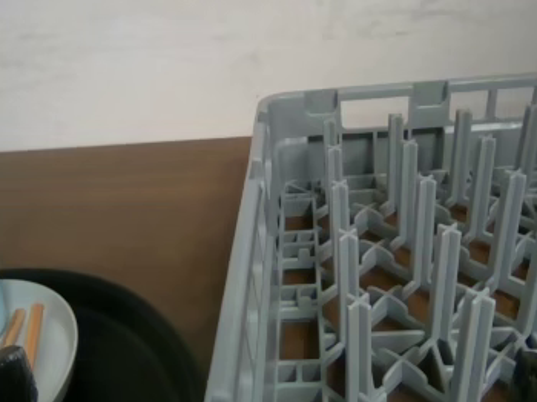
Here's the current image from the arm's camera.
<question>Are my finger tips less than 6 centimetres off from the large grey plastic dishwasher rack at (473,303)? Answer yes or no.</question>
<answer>No.</answer>
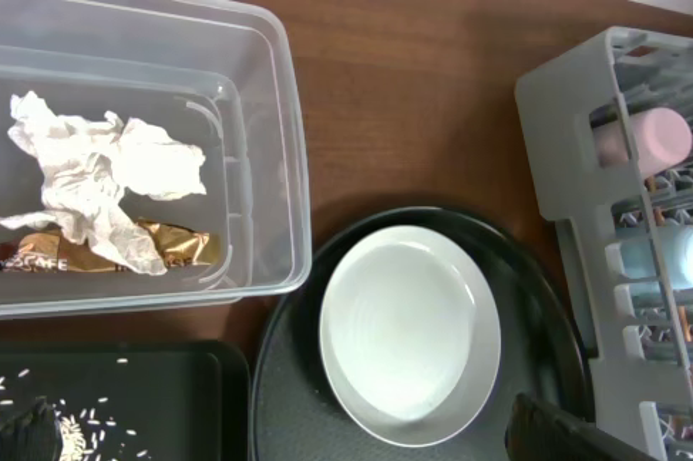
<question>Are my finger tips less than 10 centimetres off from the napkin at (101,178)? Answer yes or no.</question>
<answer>No.</answer>
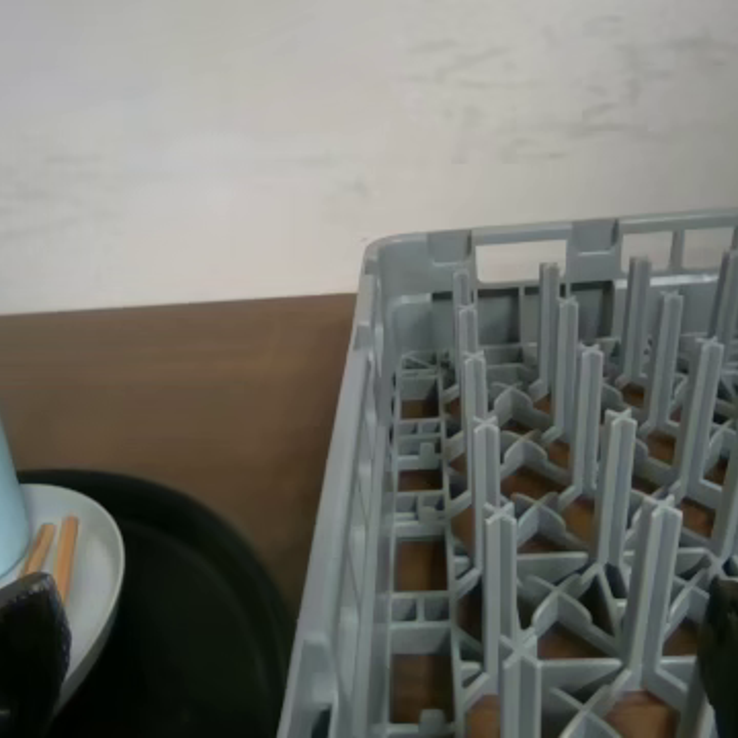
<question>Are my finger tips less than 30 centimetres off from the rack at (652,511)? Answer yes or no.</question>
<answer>Yes.</answer>
